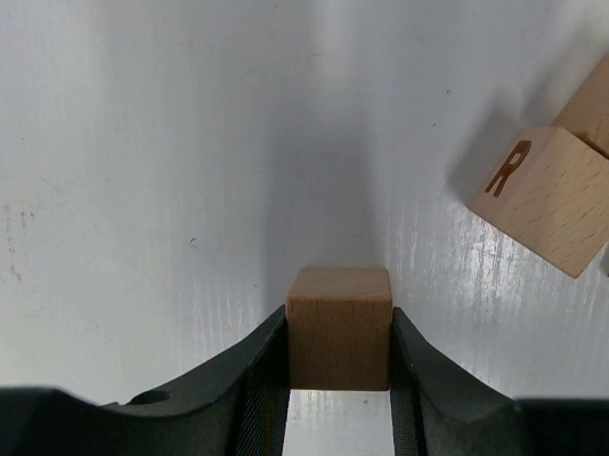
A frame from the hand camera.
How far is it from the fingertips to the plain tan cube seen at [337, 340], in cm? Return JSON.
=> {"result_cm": 1.9}
